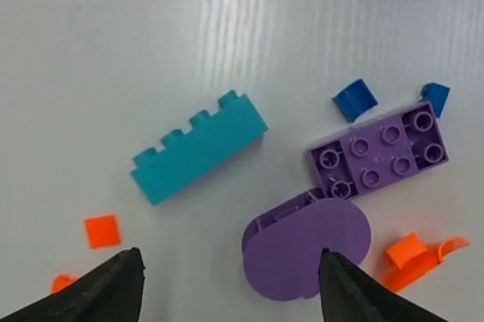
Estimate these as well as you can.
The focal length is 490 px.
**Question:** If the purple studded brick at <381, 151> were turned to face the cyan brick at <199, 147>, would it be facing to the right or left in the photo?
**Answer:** Left

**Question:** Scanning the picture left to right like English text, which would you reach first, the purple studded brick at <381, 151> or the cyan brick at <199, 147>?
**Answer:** The cyan brick

